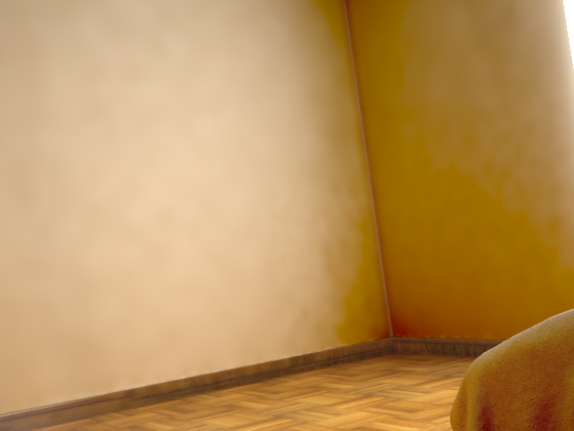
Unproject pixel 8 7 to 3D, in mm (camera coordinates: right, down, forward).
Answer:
(-1481, -1107, 4431)

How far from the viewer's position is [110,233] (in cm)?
463

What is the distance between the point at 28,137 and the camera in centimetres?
442

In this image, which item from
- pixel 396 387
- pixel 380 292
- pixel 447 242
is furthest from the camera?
pixel 380 292

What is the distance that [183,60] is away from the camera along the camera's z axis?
16.4 feet

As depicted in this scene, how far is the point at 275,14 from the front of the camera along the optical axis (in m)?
5.41

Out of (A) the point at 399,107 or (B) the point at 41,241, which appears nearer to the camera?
(B) the point at 41,241

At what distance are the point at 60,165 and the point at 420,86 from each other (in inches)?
86.3

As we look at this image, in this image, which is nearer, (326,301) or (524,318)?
(524,318)

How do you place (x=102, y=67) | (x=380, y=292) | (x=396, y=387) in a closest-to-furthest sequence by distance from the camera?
(x=396, y=387) < (x=102, y=67) < (x=380, y=292)

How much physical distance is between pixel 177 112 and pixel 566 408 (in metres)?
3.24

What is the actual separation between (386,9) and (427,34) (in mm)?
403

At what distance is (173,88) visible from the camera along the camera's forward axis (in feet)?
16.2

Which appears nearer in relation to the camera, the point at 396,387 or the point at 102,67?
the point at 396,387

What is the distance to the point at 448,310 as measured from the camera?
17.1ft

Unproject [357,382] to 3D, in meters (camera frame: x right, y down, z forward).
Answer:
(0.36, 0.87, 4.60)

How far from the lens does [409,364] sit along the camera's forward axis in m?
5.05

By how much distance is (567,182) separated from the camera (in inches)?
176

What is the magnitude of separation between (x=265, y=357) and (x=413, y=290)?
40.9 inches

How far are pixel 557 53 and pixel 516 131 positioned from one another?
471 mm

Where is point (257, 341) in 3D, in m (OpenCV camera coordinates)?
(-0.17, 0.74, 5.08)

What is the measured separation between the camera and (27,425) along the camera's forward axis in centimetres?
427

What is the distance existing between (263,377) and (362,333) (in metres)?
0.78
